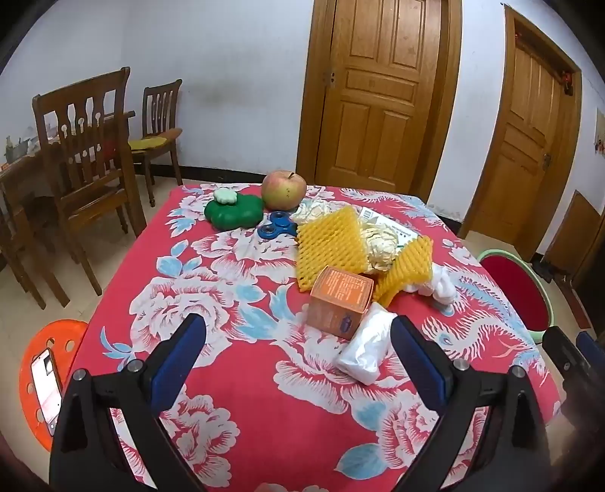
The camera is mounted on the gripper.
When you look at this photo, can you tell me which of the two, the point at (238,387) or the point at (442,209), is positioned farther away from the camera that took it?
The point at (442,209)
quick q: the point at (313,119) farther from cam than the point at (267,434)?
Yes
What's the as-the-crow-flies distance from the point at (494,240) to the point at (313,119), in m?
~1.90 m
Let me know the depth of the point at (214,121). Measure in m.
~1.51 m
